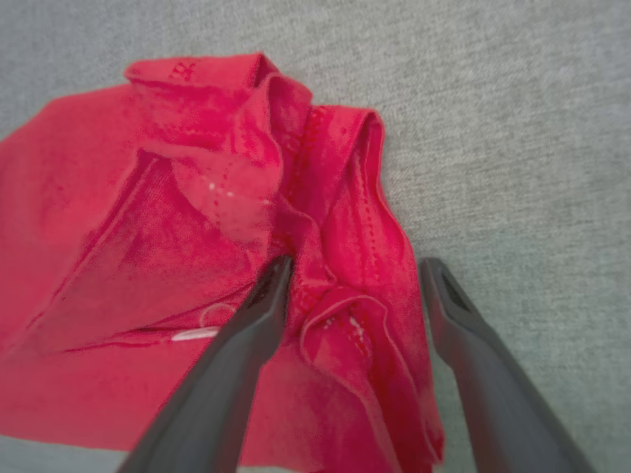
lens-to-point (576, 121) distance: 8 centimetres.
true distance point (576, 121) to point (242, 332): 10 centimetres.
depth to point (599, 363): 8 centimetres.
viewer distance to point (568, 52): 8 centimetres.
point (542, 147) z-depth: 8 centimetres.
